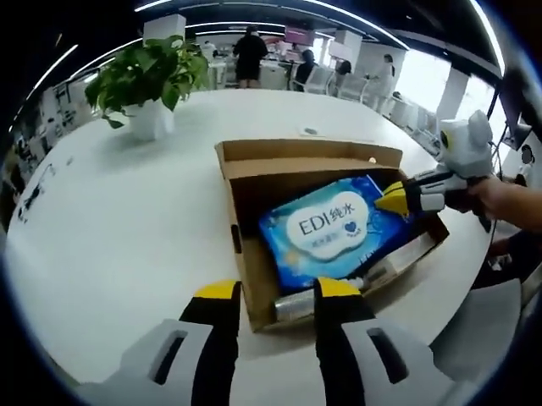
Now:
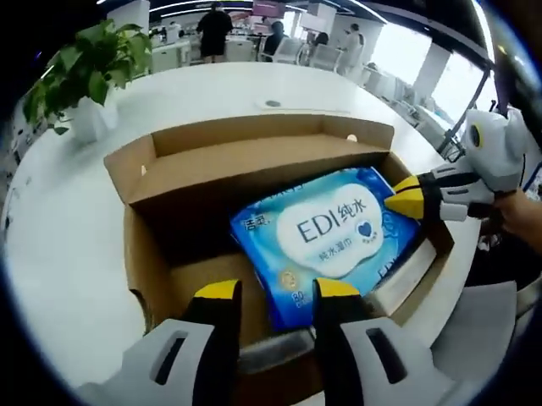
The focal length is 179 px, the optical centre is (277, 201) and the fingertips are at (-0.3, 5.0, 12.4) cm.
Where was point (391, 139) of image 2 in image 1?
[400, 160]
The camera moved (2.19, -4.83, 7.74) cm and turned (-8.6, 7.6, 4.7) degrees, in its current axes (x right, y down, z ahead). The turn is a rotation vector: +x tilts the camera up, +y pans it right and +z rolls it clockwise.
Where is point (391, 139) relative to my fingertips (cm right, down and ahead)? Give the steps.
In image 1: (400, 160)
Lens distortion: too large to triangulate
Depth by eye ≈ 20.0 cm
Right of the camera ≈ 15.7 cm
Down from the camera ≈ -8.5 cm
From the fingertips = (right, down, depth) - fingertips = (15.7, -8.5, 20.0) - (-0.3, 5.0, 12.4) = (16.0, -13.5, 7.6) cm
Between the fingers? no
